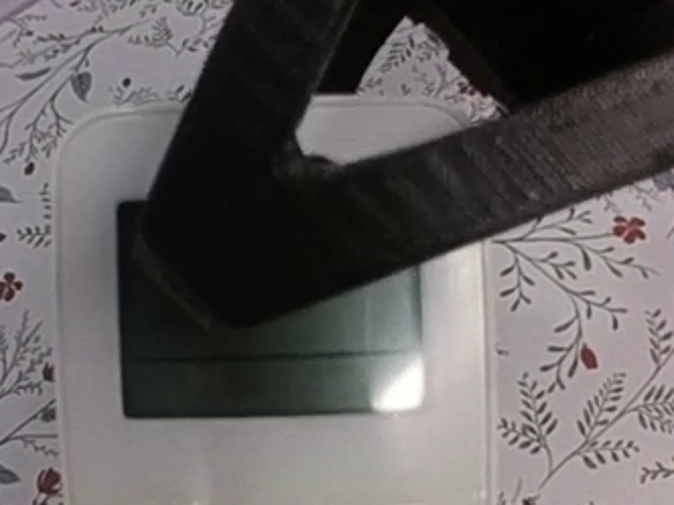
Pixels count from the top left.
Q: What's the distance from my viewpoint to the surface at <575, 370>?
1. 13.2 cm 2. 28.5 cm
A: 2. 28.5 cm
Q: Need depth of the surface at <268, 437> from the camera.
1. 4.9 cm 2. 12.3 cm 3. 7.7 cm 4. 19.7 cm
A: 3. 7.7 cm
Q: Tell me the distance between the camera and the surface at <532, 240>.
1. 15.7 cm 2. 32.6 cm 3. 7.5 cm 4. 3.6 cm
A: 2. 32.6 cm
